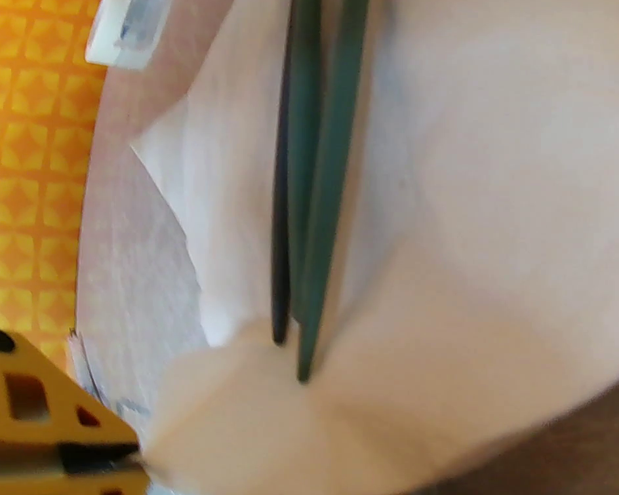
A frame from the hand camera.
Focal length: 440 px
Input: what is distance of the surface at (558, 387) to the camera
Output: About 6.2 cm
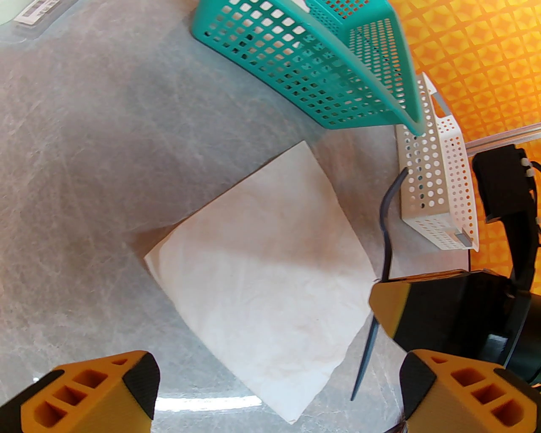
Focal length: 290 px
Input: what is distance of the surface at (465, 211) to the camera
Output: About 47.0 cm
